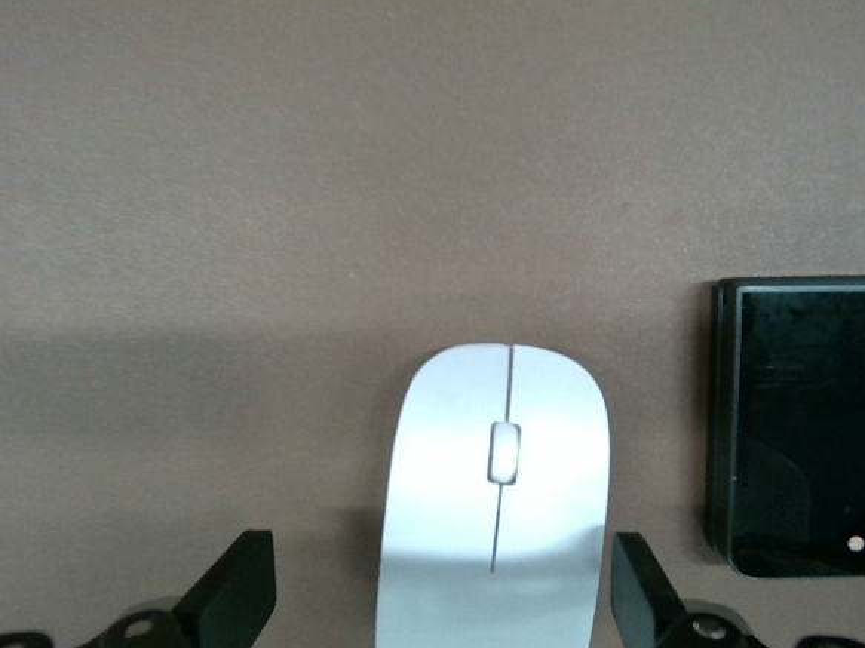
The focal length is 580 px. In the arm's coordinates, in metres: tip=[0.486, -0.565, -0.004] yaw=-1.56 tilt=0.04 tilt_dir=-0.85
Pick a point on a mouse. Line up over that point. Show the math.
Mouse: pixel (493, 540)
Going straight down, the gripper lands at: (443, 566)
Offset right in the image ~ 0.013 m
Offset up in the image ~ 0.016 m
Image right, in the arm's axes = (cos(yaw), sin(yaw)) = (cos(-1.56), sin(-1.56)) = (0.011, -1.000)
Image up, in the arm's axes = (-sin(yaw), cos(yaw)) = (1.000, 0.011)
Move = offset right * image right + offset up * image up = 0.013 * (0.011, -1.000) + 0.016 * (1.000, 0.011) = (0.016, -0.013) m
New position = tip + move = (0.486, -0.565) + (0.016, -0.013) = (0.502, -0.578) m
Distance to move = sqrt(0.016**2 + (-0.013)**2) = 0.021 m
Lined up to begin with (within 0.02 m)? 0.021 >= 0.02, so no
